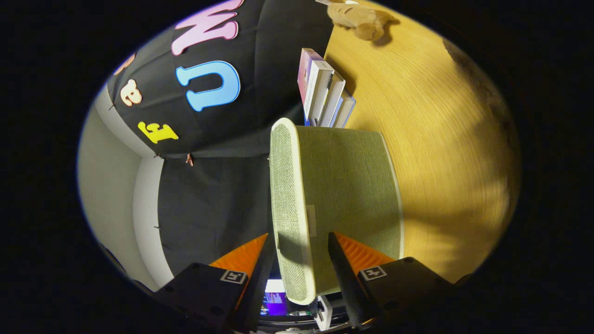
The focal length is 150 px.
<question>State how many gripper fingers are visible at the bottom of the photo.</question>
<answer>Two gripper fingers</answer>
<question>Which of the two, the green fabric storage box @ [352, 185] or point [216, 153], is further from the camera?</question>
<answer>point [216, 153]</answer>
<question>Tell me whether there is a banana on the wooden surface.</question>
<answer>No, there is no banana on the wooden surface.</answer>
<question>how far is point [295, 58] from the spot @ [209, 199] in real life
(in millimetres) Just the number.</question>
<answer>1105</answer>
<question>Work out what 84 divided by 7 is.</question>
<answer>84 divided by 7 is 12.</answer>
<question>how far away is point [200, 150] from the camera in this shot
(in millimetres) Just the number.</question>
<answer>1068</answer>
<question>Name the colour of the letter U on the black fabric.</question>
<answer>Light blue</answer>
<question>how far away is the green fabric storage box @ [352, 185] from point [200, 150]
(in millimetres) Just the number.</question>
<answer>1292</answer>
